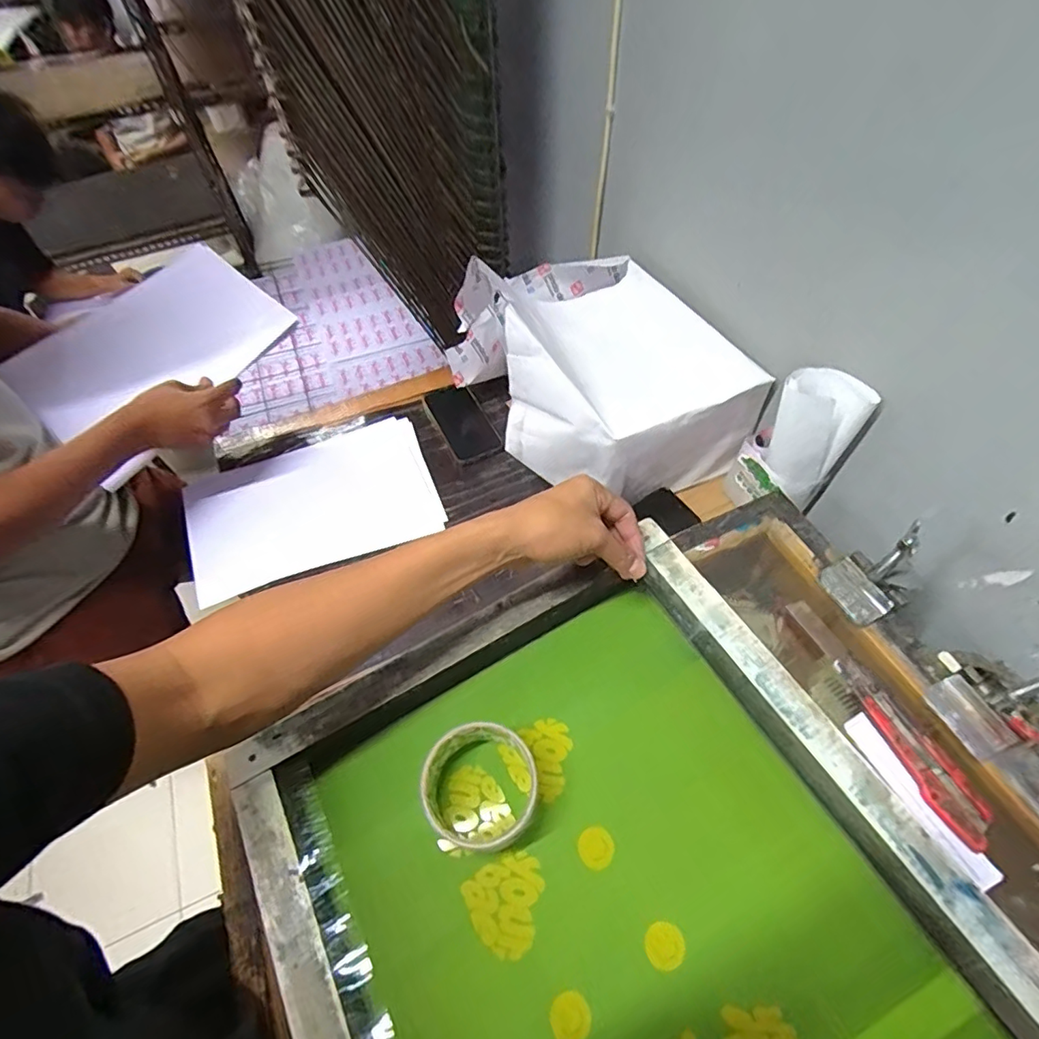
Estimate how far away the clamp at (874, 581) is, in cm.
47.8
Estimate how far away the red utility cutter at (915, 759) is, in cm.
42.6
